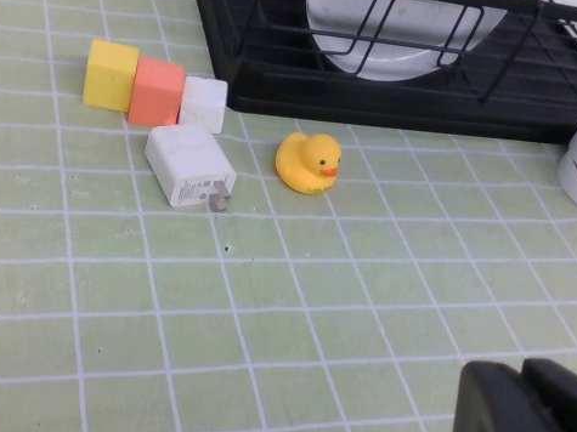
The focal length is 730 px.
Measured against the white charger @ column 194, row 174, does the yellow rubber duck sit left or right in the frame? right
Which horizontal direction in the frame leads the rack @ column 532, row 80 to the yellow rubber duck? left
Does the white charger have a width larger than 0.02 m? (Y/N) Y
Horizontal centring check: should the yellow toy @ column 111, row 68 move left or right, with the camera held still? right
